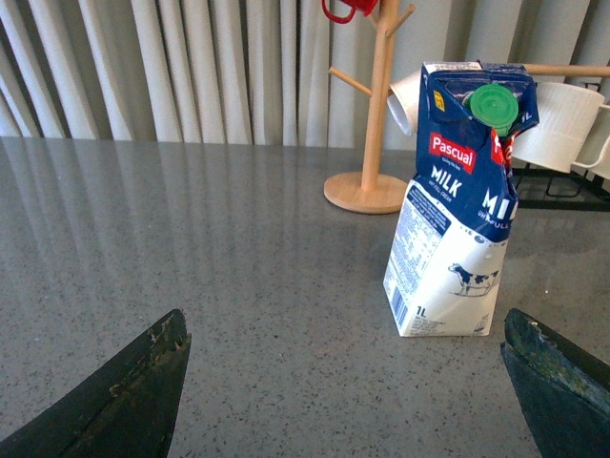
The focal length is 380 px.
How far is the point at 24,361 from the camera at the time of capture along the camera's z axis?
274 mm

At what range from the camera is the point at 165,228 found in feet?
1.50

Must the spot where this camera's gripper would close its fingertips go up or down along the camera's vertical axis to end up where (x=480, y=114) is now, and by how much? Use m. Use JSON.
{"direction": "up", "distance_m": 0.095}

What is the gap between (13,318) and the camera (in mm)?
312

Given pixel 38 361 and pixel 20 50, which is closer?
pixel 38 361

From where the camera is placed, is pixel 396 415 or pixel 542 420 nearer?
pixel 542 420

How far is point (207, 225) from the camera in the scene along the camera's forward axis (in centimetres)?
46.5

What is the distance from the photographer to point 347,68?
667 mm

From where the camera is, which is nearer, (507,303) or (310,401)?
(310,401)

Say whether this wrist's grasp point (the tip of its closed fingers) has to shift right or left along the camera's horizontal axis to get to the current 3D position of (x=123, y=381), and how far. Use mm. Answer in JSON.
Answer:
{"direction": "left", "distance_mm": 43}

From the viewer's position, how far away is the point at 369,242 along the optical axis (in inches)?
17.36

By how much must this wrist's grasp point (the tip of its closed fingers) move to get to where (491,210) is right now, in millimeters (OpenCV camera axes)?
(103, -36, 127)

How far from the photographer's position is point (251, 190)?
56.8cm

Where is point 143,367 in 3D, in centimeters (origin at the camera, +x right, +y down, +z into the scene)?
(-3.2, 2.6, 7.6)

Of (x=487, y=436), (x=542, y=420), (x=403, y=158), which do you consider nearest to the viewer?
(x=542, y=420)

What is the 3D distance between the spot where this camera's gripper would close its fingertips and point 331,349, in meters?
0.20

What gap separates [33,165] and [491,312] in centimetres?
71.3

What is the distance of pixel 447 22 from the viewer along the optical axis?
626mm

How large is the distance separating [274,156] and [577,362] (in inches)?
26.47

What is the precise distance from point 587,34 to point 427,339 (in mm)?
660

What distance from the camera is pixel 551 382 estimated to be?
0.265 ft

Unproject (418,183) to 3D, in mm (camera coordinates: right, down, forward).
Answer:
(91, -41, 304)

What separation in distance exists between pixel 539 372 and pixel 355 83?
0.44 meters

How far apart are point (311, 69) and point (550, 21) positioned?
16.07 inches

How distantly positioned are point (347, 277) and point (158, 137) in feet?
1.87

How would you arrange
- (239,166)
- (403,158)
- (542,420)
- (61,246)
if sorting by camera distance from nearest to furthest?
(542,420)
(61,246)
(239,166)
(403,158)

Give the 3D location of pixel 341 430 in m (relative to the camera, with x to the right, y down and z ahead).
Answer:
(0.022, 0.121, 0.234)
